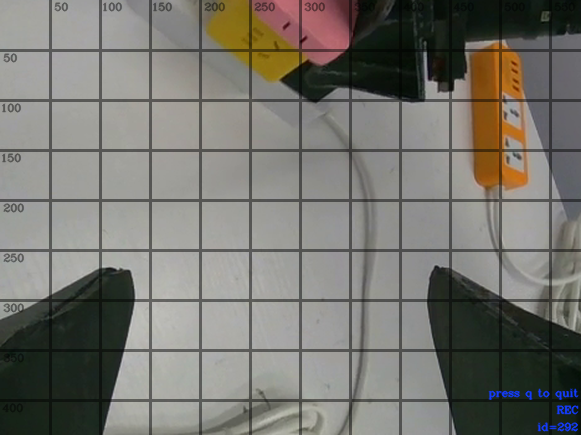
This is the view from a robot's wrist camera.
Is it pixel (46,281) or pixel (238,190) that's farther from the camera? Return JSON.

{"estimate": "pixel (238,190)"}

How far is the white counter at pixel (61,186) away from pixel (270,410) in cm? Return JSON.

{"estimate_cm": 20.1}

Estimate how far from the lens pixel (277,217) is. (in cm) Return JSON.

{"estimate_cm": 41.5}

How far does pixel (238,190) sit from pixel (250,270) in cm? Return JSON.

{"estimate_cm": 6.0}

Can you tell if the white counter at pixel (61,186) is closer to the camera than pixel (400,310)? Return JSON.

{"estimate": true}

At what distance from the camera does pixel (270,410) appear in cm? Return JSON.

{"estimate_cm": 37.0}

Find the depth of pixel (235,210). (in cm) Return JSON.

{"estimate_cm": 39.0}

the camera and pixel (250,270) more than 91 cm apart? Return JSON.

{"estimate": false}

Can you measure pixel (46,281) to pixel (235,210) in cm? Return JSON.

{"estimate_cm": 14.0}

